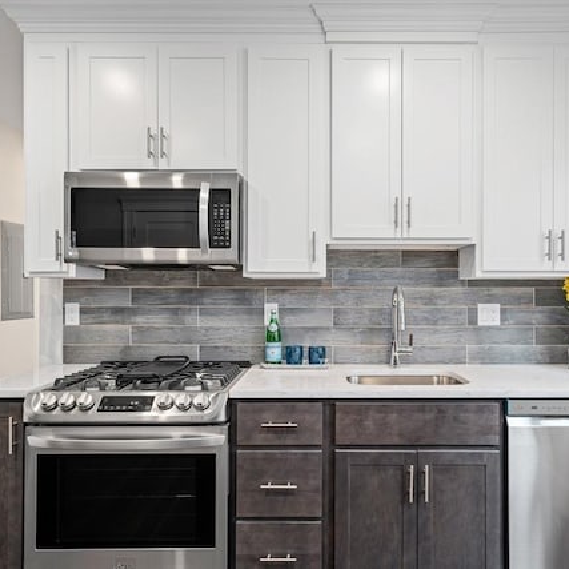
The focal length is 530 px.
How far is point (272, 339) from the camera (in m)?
2.676
